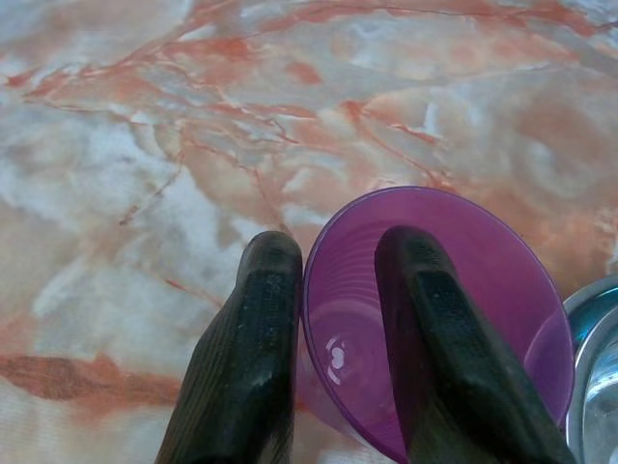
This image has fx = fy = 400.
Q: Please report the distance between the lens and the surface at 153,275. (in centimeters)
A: 18.2 centimeters
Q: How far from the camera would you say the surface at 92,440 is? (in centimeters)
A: 14.7 centimeters
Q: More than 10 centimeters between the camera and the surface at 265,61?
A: Yes
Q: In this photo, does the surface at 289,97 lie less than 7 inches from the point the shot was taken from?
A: No
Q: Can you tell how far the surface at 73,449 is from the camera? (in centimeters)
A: 14.5 centimeters
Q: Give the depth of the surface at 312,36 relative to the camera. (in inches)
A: 11.5 inches
